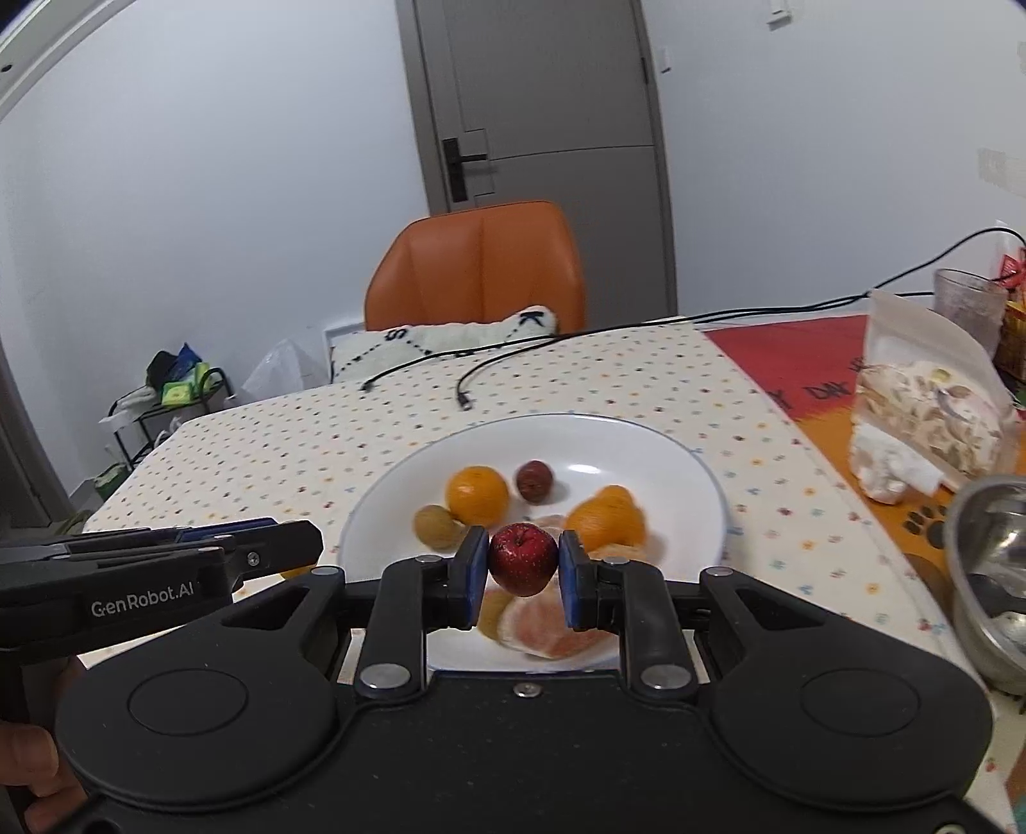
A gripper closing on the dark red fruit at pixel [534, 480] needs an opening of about 2.5 cm.
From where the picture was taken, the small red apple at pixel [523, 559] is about 12.5 cm away.
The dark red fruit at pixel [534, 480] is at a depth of 29.9 cm.
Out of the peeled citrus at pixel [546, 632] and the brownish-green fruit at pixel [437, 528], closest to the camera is the peeled citrus.
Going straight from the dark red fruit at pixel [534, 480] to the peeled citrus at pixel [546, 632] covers 12.0 cm.
